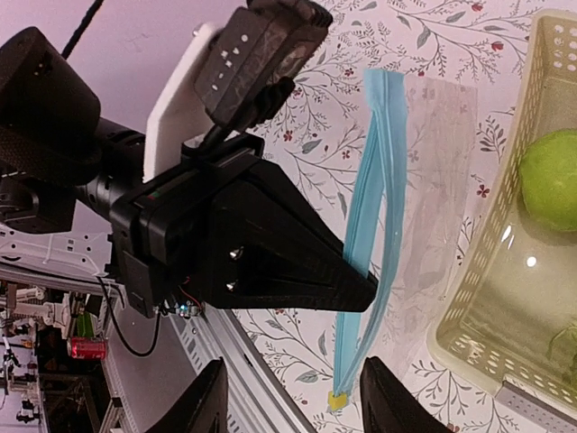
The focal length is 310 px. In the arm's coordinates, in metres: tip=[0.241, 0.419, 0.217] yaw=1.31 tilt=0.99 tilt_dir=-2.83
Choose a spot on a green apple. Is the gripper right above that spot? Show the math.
Green apple: pixel (547, 169)
Where the gripper would land: (440, 327)
Gap right in the image ≈ 0.113 m
Gap up in the image ≈ 0.096 m
Image right, in the arm's axes = (cos(yaw), sin(yaw)) = (cos(1.31), sin(1.31)) = (0.258, 0.966)
Image up, in the arm's axes = (-sin(yaw), cos(yaw)) = (-0.966, 0.258)
Move = gap right × image right + gap up × image up = 0.113 × (0.258, 0.966) + 0.096 × (-0.966, 0.258) = (-0.064, 0.134) m
Goal = tip + move = (0.241, 0.419) + (-0.064, 0.134) = (0.177, 0.553) m
Length of the move = √((-0.064)² + 0.134²) = 0.148 m
Lined up (within 0.02 m)? 0.148 ≥ 0.02, so no
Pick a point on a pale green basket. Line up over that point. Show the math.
Pale green basket: pixel (511, 298)
Where the gripper would land: (440, 327)
Gap right in the image ≈ 0.068 m
Gap up in the image ≈ 0.017 m
Image right, in the arm's axes = (cos(yaw), sin(yaw)) = (cos(1.31), sin(1.31)) = (0.258, 0.966)
Image up, in the arm's axes = (-sin(yaw), cos(yaw)) = (-0.966, 0.258)
Move = gap right × image right + gap up × image up = 0.068 × (0.258, 0.966) + 0.017 × (-0.966, 0.258) = (0.001, 0.070) m
Goal = tip + move = (0.241, 0.419) + (0.001, 0.070) = (0.242, 0.489) m
Length of the move = √(0.001² + 0.070²) = 0.070 m
Lined up to begin with (within 0.02 m)? 0.070 ≥ 0.02, so no
